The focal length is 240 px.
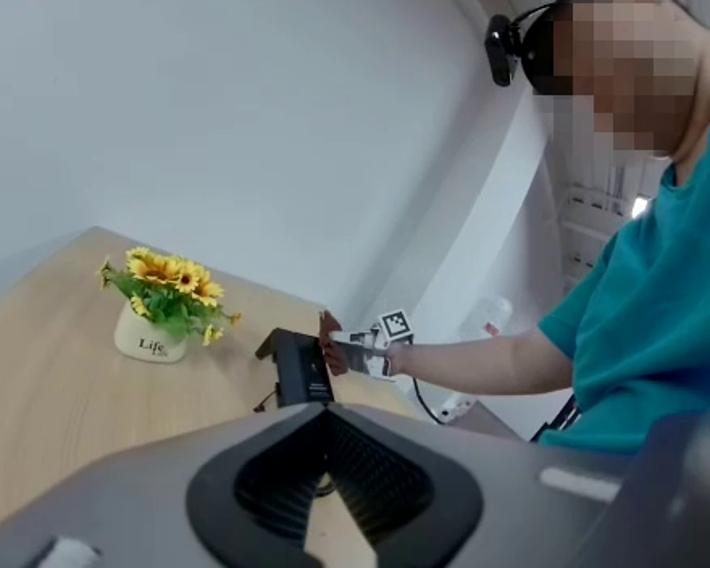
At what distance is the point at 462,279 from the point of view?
126.3 cm

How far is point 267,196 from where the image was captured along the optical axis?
31.87 inches

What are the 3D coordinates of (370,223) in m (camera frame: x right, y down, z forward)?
(0.073, -0.274, 1.100)

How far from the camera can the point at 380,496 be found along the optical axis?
0.074m

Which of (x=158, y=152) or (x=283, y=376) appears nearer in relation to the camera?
(x=283, y=376)

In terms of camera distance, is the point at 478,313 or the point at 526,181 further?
the point at 478,313

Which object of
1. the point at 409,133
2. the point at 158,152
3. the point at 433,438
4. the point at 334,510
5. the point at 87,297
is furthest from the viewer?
the point at 409,133

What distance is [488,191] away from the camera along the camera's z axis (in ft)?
3.668

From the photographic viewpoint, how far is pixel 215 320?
0.344m

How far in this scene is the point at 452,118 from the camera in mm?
1106

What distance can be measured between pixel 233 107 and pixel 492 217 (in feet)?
4.186

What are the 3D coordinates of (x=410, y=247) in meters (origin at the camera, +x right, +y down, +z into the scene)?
(0.290, -0.187, 1.265)

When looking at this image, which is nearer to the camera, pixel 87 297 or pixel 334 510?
pixel 334 510

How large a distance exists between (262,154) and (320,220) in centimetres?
33.9

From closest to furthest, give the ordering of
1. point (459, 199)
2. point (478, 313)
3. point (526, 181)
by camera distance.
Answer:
point (459, 199), point (526, 181), point (478, 313)

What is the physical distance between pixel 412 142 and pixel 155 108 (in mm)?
1022

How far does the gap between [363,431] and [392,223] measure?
1.158 meters

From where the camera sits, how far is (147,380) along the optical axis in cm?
27.0

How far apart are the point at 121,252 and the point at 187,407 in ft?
1.792

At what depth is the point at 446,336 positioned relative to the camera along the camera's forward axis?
140.5cm

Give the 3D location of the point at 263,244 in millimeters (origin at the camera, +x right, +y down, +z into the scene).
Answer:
(-342, -153, 875)

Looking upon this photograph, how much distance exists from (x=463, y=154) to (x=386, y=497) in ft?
4.821

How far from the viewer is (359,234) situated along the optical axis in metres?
1.091
